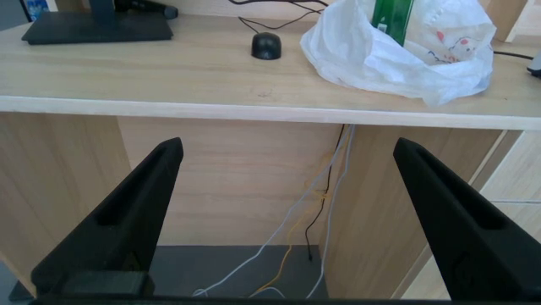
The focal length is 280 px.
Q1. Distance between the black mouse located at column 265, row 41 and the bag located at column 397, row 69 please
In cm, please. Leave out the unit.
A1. 23.0

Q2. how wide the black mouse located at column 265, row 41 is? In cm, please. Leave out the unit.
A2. 4.8

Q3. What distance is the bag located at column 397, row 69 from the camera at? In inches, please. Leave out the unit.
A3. 11.9

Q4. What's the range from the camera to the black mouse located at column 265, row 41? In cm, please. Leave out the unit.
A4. 45.1

